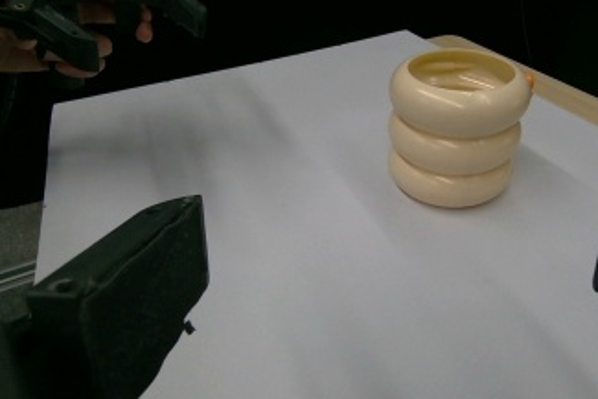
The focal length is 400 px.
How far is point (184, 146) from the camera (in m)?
0.399
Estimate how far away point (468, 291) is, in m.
0.257
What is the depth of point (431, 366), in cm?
21.9
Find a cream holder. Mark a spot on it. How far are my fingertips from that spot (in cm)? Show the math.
Where the fingertips would meet: at (391, 201), depth ≈ 11.2 cm
Cream holder: at (453, 109), depth ≈ 26.4 cm
Forward = object depth - fingertip depth = 26.4 - 11.2 = 15.2 cm
Right of the fingertips ≈ 5.3 cm
Down from the fingertips ≈ -5.2 cm
Distance = sqrt(forward^2 + right^2 + down^2) = sqrt(15.2^2 + 5.3^2 + (-5.2)^2) = 16.9 cm
